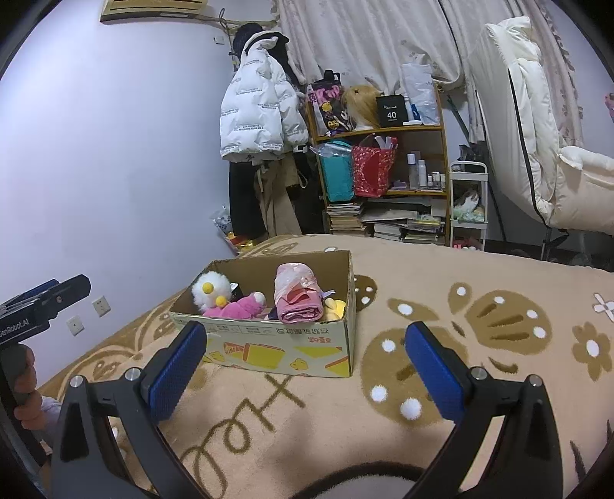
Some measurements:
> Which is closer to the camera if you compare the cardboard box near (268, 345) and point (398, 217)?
cardboard box near (268, 345)
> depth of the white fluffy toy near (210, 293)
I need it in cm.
30.7
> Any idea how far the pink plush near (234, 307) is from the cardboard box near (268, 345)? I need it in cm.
7.0
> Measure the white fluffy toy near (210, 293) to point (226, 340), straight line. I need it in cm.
7.0
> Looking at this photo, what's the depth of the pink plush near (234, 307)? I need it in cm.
29.4
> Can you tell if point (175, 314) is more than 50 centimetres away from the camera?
No
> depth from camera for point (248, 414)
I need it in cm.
24.0
